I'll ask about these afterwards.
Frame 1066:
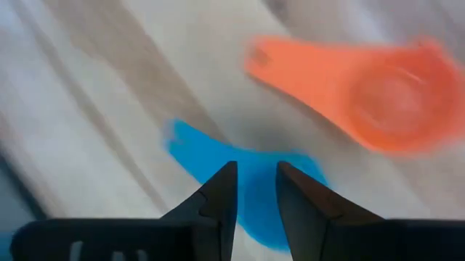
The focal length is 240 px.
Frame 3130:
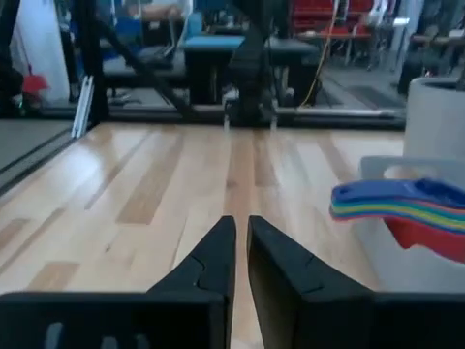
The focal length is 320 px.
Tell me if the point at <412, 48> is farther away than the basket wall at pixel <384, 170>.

yes

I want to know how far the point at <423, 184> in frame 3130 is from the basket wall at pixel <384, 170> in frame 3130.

The point at <423, 184> in frame 3130 and the basket wall at pixel <384, 170> in frame 3130 sit about 0.067 meters from each other.

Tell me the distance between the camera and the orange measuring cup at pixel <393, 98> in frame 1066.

The range from the camera to the orange measuring cup at pixel <393, 98> in frame 1066 is 0.152 meters.

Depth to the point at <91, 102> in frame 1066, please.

The image puts the point at <91, 102> in frame 1066 at a depth of 0.227 meters.

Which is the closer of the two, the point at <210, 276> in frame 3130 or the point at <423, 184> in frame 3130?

Of the point at <210, 276> in frame 3130 and the point at <423, 184> in frame 3130, the camera is closer to the point at <210, 276> in frame 3130.

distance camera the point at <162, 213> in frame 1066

The point at <162, 213> in frame 1066 appears at a camera distance of 0.225 meters.

